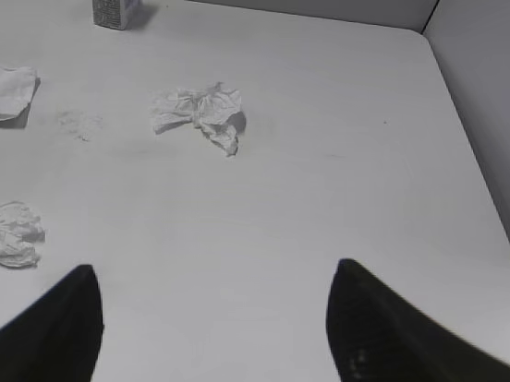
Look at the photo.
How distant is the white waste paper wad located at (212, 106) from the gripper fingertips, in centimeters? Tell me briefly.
roughly 37.5 cm
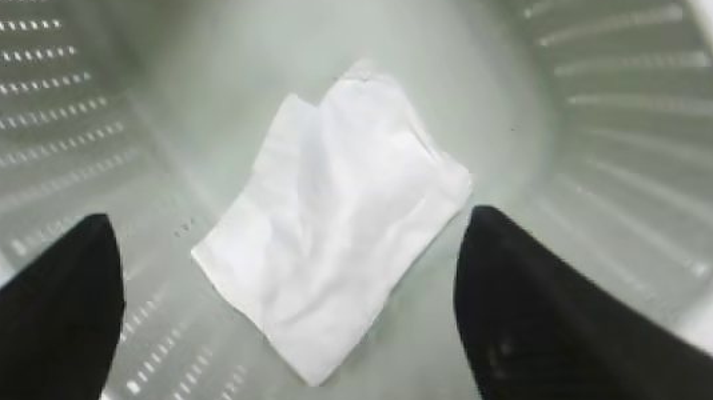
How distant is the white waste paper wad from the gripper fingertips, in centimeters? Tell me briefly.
roughly 16.3 cm
